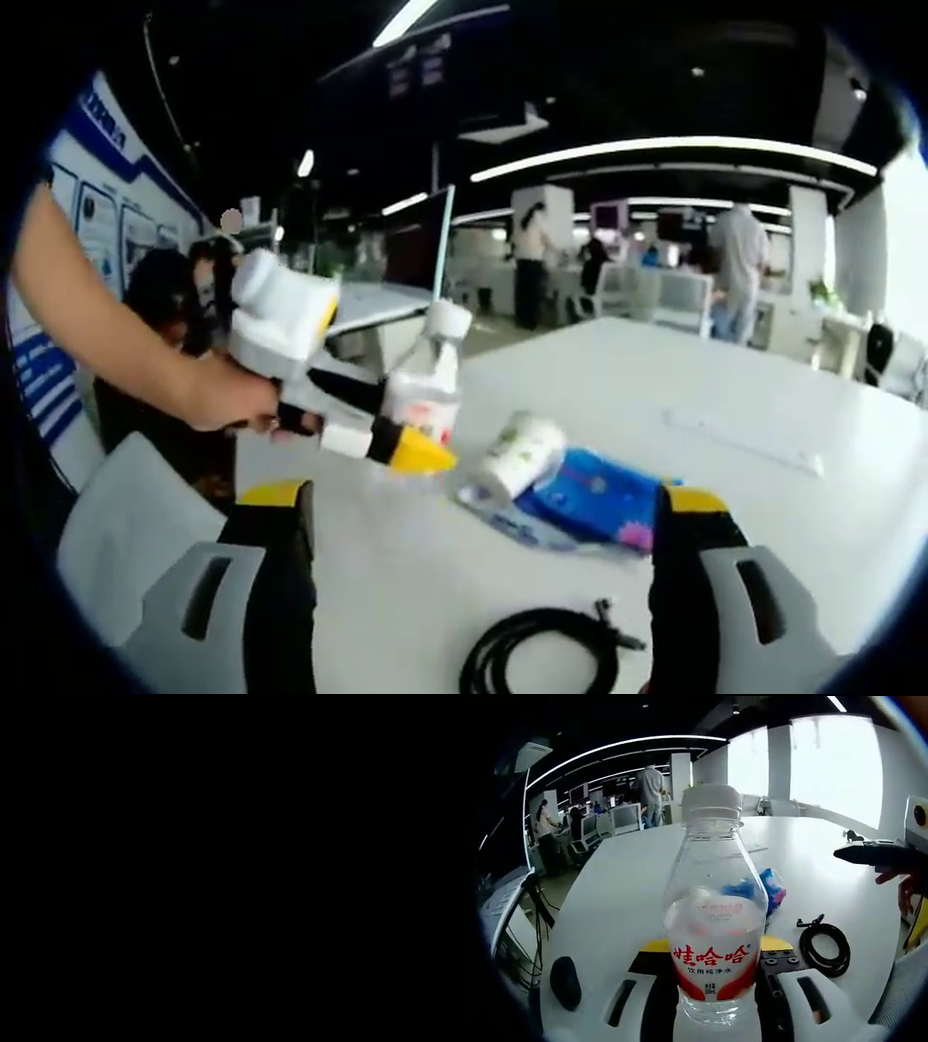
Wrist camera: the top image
### Is the surface at [396, 443] less than 50 centimeters out from the lens?
(A) No
(B) Yes
(B)

### What's the camera depth reading for the paper cup seen at [513, 455]?
(A) 56.3 centimeters
(B) 113.0 centimeters
(C) 226.6 centimeters
(D) 28.1 centimeters
(D)

### Quick check: how far is the blue packet seen at [594, 499] from the paper cup seen at [513, 455]?
(A) 9.1 centimeters
(B) 18.2 centimeters
(A)

### Given the blue packet seen at [594, 499] and the surface at [639, 205], return the one closer to the camera.
(A) the surface at [639, 205]
(B) the blue packet seen at [594, 499]
(B)

